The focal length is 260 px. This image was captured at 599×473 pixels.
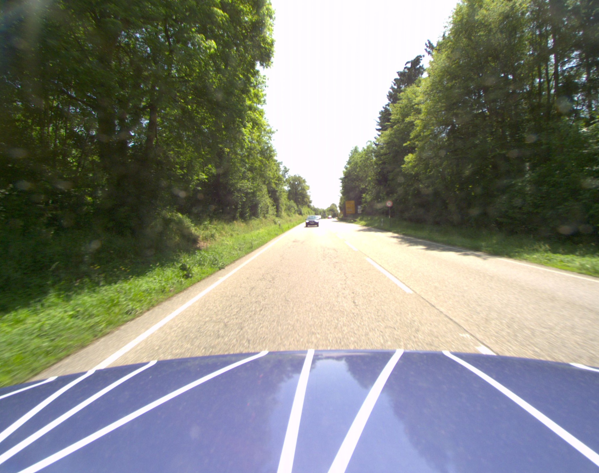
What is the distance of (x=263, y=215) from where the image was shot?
36513 millimetres

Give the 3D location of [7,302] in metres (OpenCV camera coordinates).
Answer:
(-5.50, 1.22, 5.33)

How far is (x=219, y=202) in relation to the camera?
22477mm

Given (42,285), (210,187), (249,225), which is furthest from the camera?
(249,225)

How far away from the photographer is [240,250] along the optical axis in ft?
40.4

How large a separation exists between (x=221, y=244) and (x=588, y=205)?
16401 millimetres

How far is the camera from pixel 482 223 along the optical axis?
16643 millimetres

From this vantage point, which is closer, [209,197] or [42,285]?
[42,285]

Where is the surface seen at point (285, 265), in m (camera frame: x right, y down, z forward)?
(-0.46, 0.95, 9.00)

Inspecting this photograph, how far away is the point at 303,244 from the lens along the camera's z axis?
14.8 m

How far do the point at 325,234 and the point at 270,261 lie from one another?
11.7m

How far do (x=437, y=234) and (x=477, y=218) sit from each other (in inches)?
111

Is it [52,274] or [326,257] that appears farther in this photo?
[326,257]

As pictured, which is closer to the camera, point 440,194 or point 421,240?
point 421,240

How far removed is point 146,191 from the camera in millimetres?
10838

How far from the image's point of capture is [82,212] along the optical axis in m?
9.22

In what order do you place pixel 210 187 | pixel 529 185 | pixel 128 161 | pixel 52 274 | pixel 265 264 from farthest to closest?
pixel 210 187, pixel 529 185, pixel 128 161, pixel 265 264, pixel 52 274

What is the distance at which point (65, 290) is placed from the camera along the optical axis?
20.8ft

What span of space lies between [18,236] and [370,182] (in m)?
51.3

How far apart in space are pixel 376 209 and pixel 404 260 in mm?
39878

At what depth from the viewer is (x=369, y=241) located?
15.1m

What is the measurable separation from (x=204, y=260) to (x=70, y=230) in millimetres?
4551

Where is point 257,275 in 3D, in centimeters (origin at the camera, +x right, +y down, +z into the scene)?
(-117, 110, 765)
